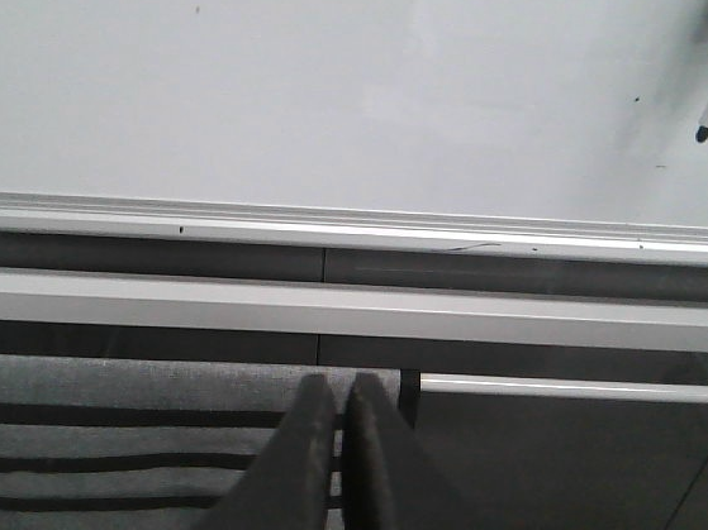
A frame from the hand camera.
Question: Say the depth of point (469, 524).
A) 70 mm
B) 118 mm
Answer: A)

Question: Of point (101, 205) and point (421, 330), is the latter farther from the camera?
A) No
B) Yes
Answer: B)

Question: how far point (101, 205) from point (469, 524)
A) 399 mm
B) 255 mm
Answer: B)

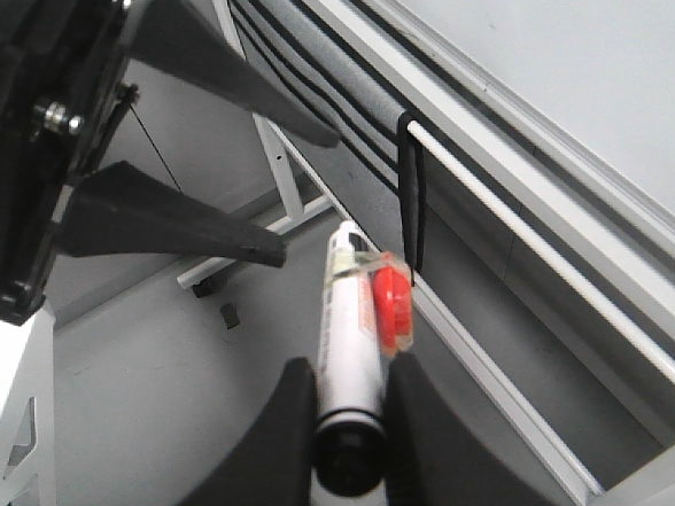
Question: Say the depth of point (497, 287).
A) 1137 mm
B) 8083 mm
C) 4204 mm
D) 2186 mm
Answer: A)

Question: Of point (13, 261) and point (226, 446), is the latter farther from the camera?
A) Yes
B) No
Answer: A)

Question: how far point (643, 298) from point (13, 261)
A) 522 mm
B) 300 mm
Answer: B)

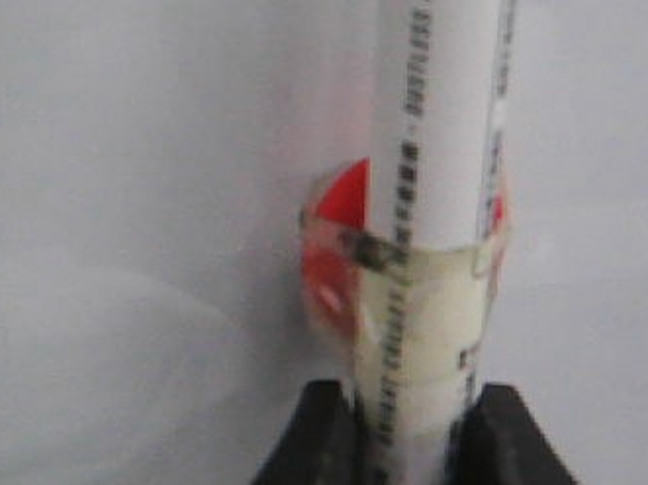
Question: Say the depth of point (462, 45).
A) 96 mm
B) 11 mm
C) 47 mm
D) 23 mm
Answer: A)

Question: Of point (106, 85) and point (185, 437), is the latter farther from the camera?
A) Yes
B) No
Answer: A)

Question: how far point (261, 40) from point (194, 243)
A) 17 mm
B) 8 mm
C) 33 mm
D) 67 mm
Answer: C)

